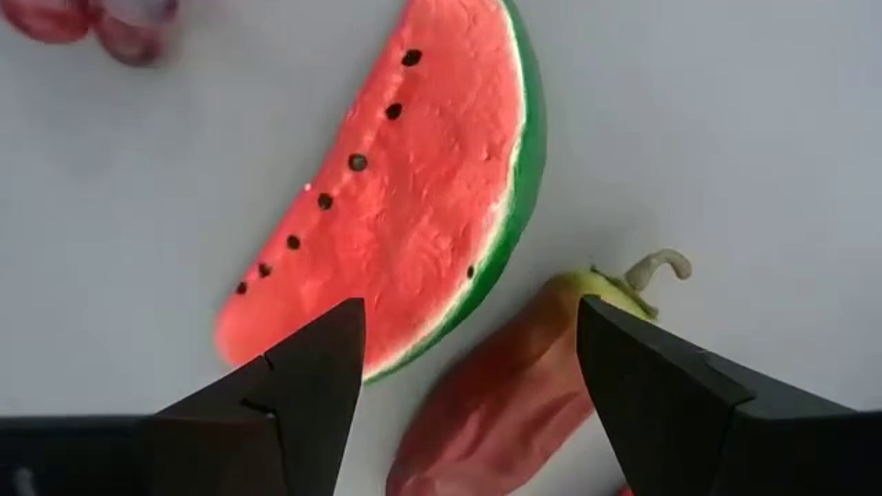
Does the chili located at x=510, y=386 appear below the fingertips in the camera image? Yes.
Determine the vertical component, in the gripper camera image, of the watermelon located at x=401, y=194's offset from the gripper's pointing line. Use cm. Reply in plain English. 2.6 cm up.
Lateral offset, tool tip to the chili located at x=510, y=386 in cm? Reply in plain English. 1.1 cm right, more or less.
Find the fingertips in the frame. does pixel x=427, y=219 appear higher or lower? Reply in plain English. In the frame, pixel x=427, y=219 appears higher than the fingertips.
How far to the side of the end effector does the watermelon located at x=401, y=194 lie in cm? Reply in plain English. Estimate: 2.0 cm left.
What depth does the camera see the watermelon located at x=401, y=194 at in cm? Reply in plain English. I'd estimate 11.8 cm.
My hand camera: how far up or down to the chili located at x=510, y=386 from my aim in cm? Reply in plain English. Just 3.1 cm down.
